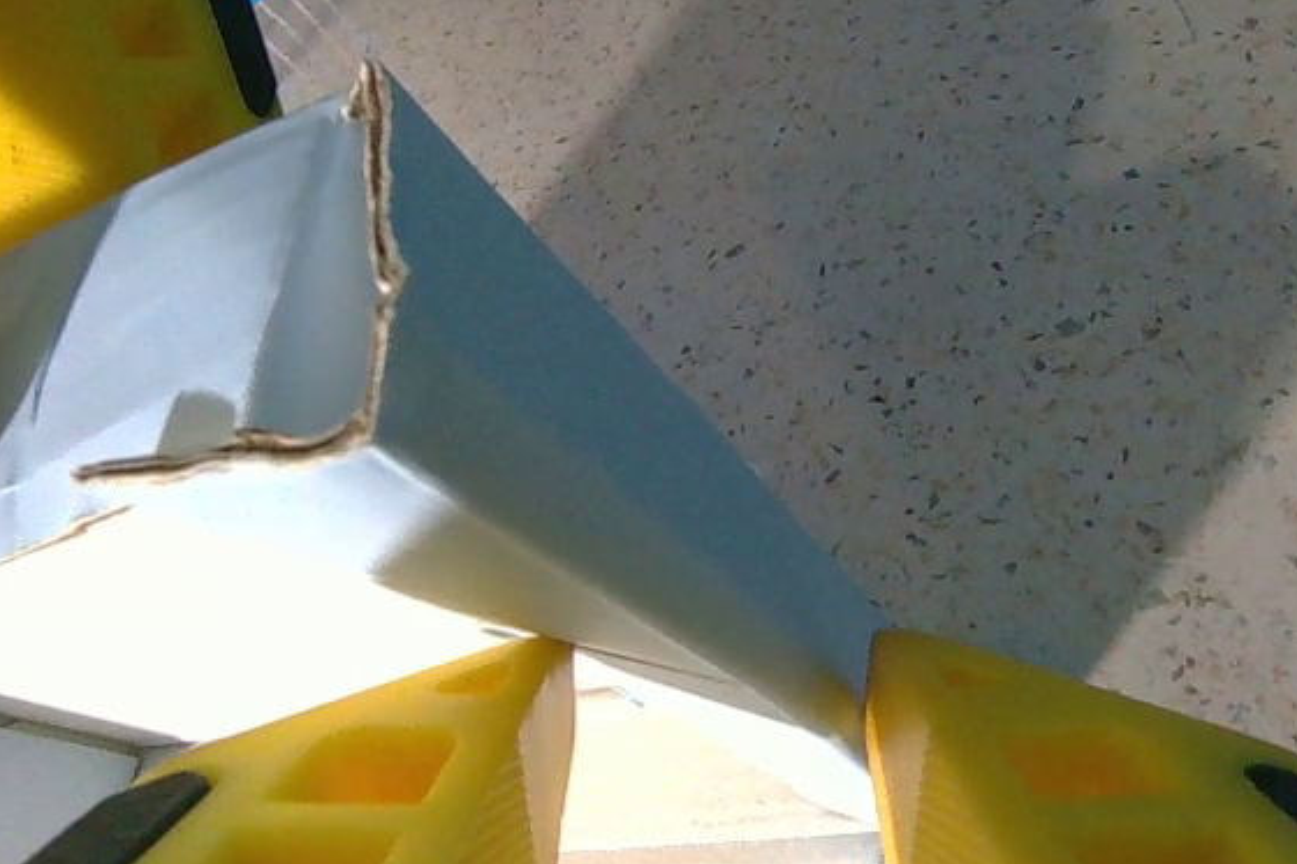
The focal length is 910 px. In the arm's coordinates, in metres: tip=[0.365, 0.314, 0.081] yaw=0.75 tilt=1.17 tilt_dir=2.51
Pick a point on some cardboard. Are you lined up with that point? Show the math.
Cardboard: pixel (311, 418)
Going straight down, the gripper lands at: (716, 677)
Error right in the picture ≈ -0.003 m
Error up in the picture ≈ 0.000 m
Picture right, in the arm's axes = (cos(yaw), sin(yaw)) = (cos(0.75), sin(0.75)) = (0.732, 0.682)
Picture up, in the arm's axes = (-sin(yaw), cos(yaw)) = (-0.682, 0.732)
Move = error right × picture right + error up × picture up = -0.003 × (0.732, 0.682) + 0.000 × (-0.682, 0.732) = (-0.002, -0.002) m
Target = tip + move = (0.365, 0.314) + (-0.002, -0.002) = (0.363, 0.312) m
Length of the move = √((-0.002)² + (-0.002)²) = 0.003 m
Lined up (within 0.02 m)? 0.003 < 0.02, so yes
